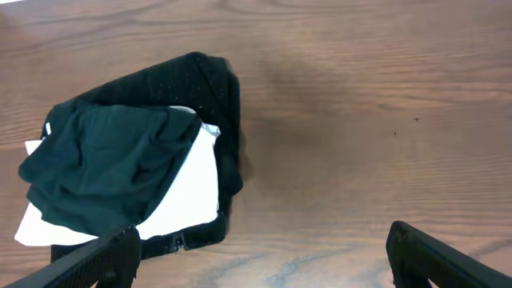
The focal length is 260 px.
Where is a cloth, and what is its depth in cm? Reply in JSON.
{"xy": [186, 209], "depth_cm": 27.6}
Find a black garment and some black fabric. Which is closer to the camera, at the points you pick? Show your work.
Black garment: at (100, 169), depth ≈ 24.3 cm
Black fabric: at (193, 81), depth ≈ 35.5 cm
Compare the depths: 24.3 < 35.5
Answer: black garment
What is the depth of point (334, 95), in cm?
39.4
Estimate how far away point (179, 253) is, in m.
0.346
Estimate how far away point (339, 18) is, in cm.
44.1
